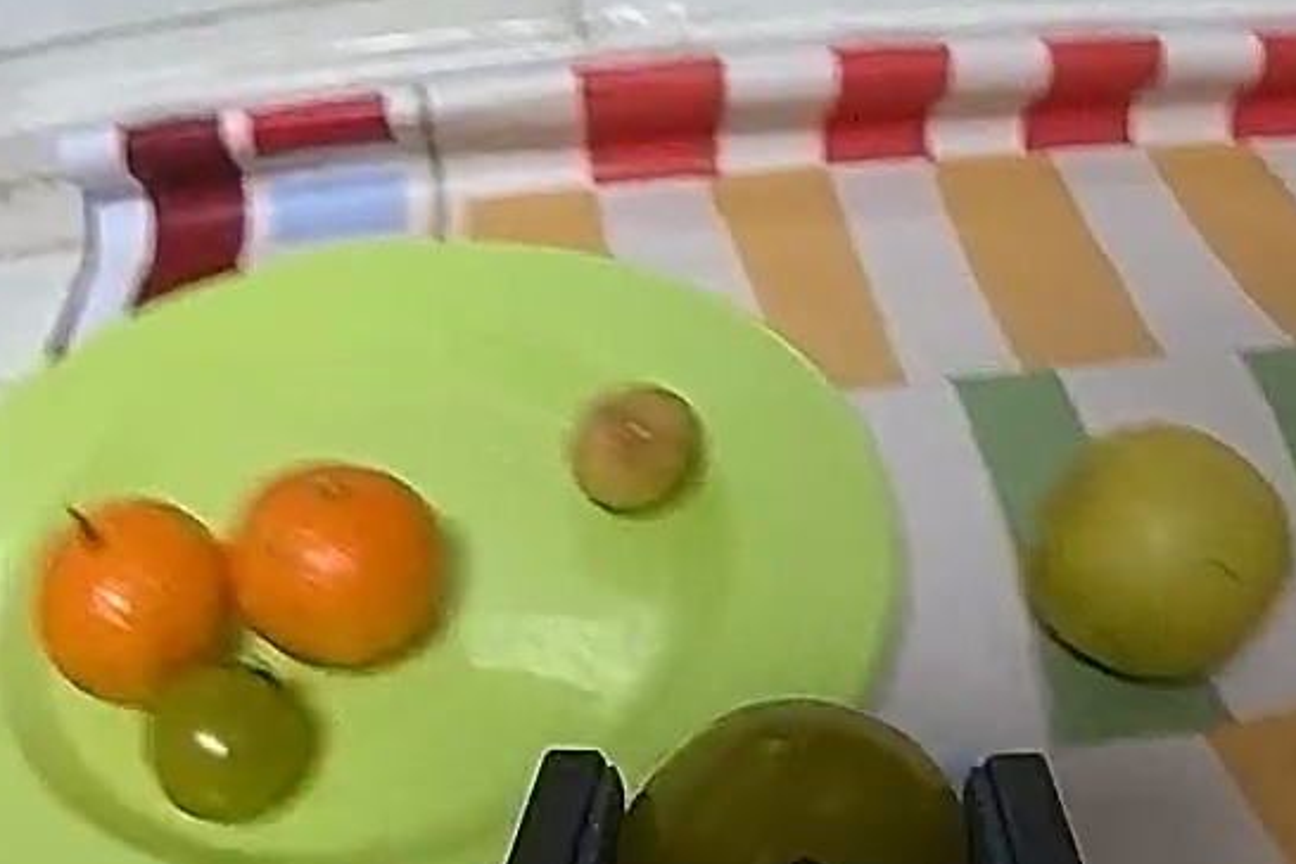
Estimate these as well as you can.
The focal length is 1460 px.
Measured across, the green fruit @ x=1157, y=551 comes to 4.6 centimeters.
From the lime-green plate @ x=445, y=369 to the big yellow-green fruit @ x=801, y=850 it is 25.6 centimeters.
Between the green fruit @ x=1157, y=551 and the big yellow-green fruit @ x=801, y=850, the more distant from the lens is the green fruit.
